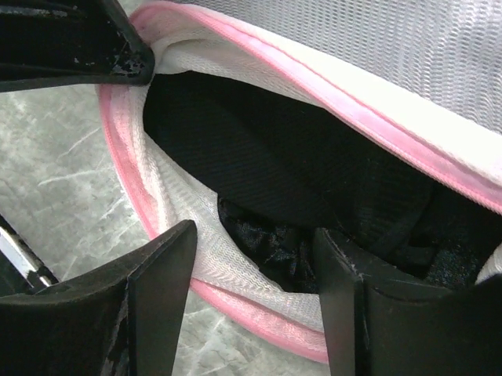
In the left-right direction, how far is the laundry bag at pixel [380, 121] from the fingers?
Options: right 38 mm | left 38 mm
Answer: right 38 mm
